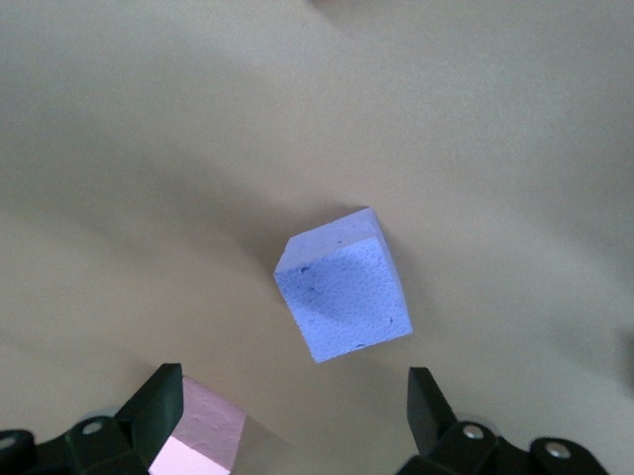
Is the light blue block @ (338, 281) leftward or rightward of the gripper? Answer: right
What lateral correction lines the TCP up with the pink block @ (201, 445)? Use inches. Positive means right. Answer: -2.8
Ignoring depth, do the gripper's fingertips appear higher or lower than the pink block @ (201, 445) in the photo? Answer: higher
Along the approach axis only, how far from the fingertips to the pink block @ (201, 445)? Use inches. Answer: 3.4
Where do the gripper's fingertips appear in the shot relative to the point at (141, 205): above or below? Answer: below
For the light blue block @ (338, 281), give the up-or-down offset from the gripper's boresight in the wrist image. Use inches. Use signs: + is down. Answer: -1.5
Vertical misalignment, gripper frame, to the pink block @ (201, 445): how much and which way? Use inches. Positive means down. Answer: 3.3
